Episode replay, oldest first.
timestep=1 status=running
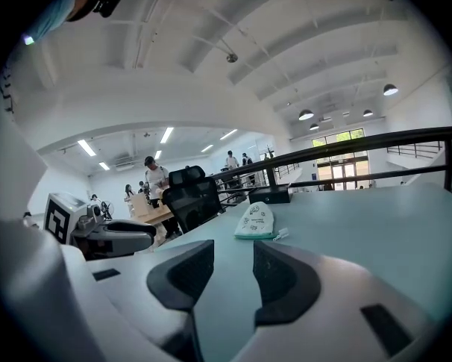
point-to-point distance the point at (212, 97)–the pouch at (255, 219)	3.20 meters
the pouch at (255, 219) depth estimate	0.43 meters
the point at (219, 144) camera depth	5.75 meters
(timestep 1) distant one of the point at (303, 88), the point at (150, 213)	the point at (303, 88)
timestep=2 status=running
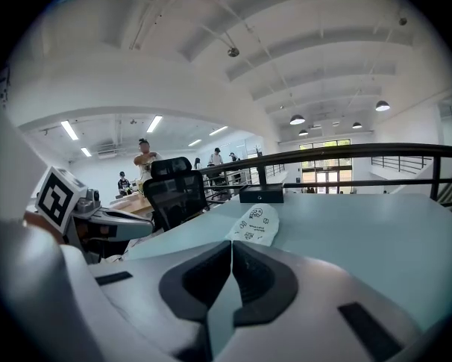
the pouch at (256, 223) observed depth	0.36 meters
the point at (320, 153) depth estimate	0.56 meters
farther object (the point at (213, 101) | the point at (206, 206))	the point at (213, 101)
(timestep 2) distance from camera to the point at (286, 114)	4.42 meters
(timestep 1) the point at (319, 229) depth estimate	0.28 meters
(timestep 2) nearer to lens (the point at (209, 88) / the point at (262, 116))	the point at (209, 88)
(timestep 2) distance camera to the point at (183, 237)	0.39 meters
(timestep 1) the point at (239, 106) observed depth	3.19 meters
